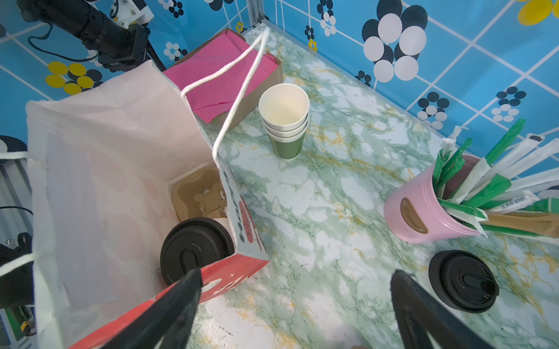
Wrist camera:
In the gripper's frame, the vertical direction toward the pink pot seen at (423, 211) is down.
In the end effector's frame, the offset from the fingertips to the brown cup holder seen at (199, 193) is 19.4 cm to the left, 13.6 cm down and 28.4 cm forward.
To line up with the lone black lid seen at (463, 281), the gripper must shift right.
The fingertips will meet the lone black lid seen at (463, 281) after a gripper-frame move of 28.3 cm to the right, 20.9 cm down and 15.2 cm forward.
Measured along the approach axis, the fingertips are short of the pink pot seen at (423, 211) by 17.0 cm.
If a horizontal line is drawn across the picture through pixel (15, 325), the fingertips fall above it.
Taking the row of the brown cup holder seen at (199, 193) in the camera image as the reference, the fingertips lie below it.
